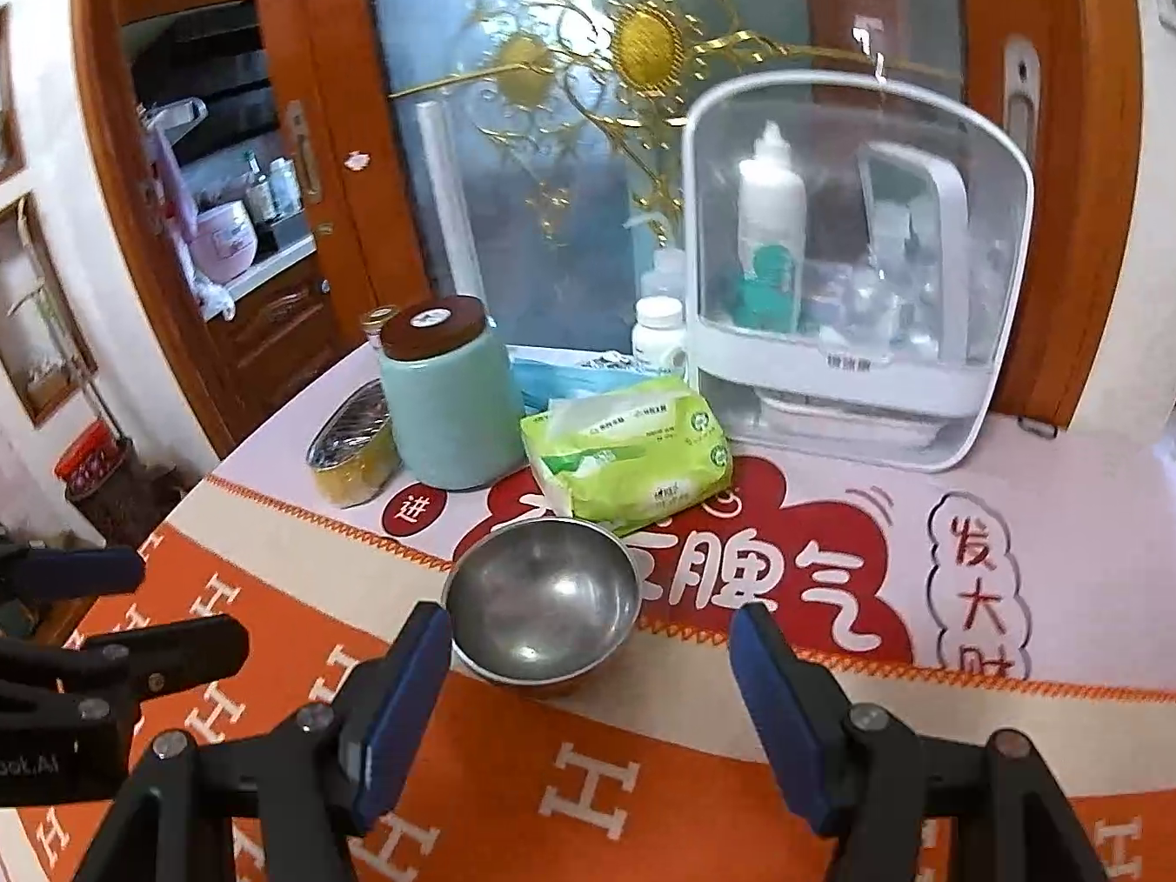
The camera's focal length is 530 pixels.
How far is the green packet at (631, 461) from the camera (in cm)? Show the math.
True size ≈ 9.6 cm
Endpoints: (603, 394), (657, 520)
Apparent size = √((657 − 603)² + (520 − 394)²) = 137 px
Depth = focal length × true size / apparent size = 530 × 9.6 / 137 = 37.1 cm
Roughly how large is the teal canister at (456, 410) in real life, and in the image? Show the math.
True size ≈ 15.7 cm
Endpoints: (430, 300), (474, 487)
Apparent size = √((474 − 430)² + (487 − 300)²) = 192 px
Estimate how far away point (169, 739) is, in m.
0.062
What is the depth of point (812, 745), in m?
0.076
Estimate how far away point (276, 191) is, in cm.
122.5
